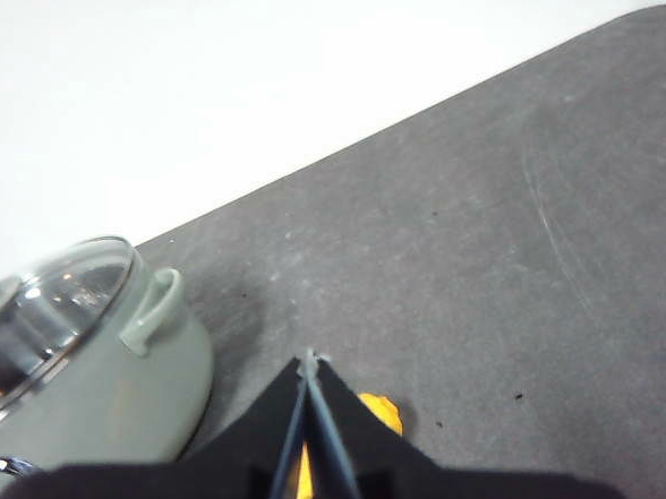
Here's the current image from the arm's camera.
[INFO] the lid at (10, 328) distance (gripper tips) (cm): 41.9
[INFO] the pot at (78, 359) left-right offset (cm; count right as positive): -15.3
[INFO] axial distance tip to the pot at (78, 359) (cm): 17.9
